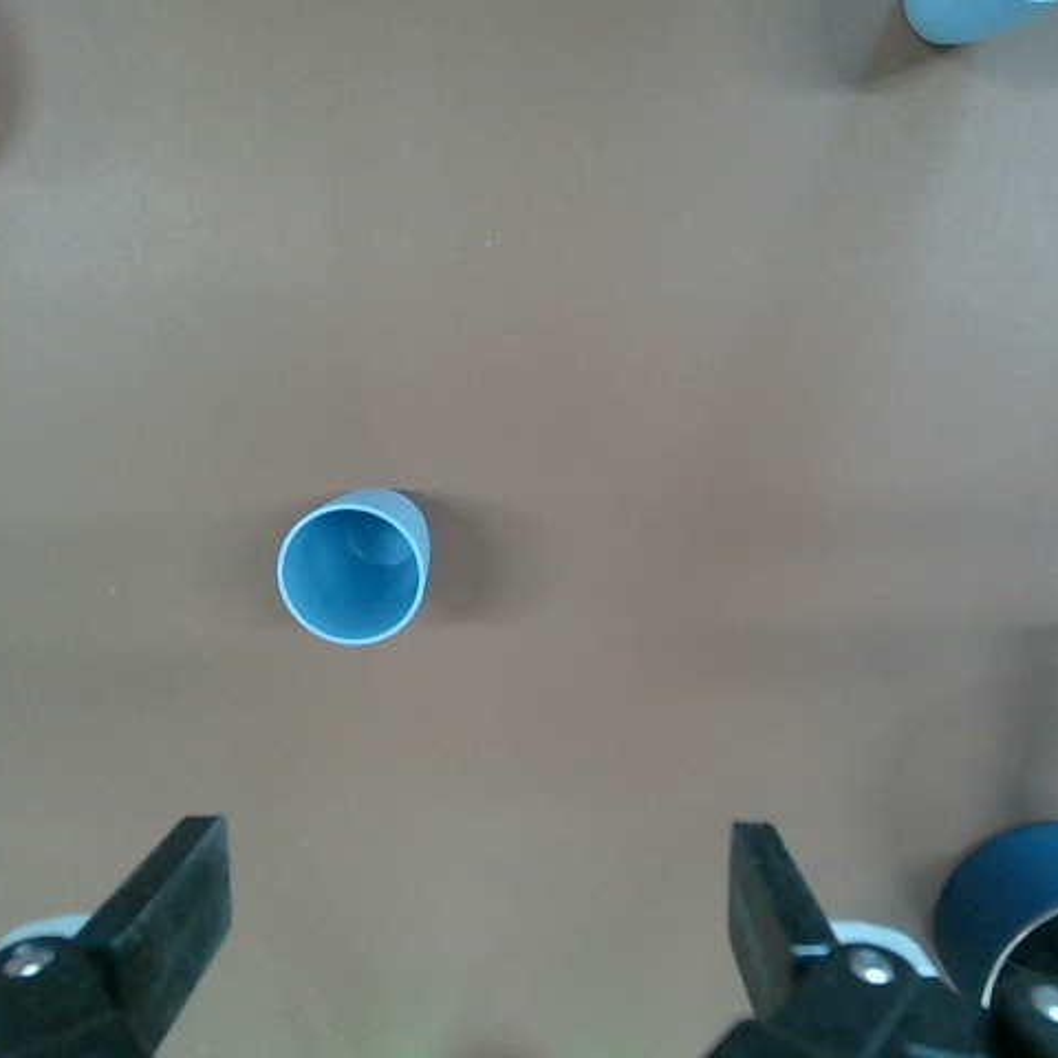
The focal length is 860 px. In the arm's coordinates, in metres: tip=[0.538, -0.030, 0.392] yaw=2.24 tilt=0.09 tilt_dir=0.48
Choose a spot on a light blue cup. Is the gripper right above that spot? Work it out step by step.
Light blue cup: pixel (353, 563)
Where the gripper would land: (530, 497)
Error right in the image ≈ -0.115 m
Error up in the image ≈ -0.039 m
Image right, in the arm's axes = (cos(yaw), sin(yaw)) = (cos(2.24), sin(2.24)) = (-0.620, 0.784)
Image up, in the arm's axes = (-sin(yaw), cos(yaw)) = (-0.784, -0.620)
Move = error right × image right + error up × image up = -0.115 × (-0.620, 0.784) + (-0.039) × (-0.784, -0.620) = (0.102, -0.066) m
Target = tip + move = (0.538, -0.030) + (0.102, -0.066) = (0.640, -0.096) m
Distance to move = √(0.102² + (-0.066)²) = 0.121 m
Lined up (within 0.02 m)? 0.121 ≥ 0.02, so no
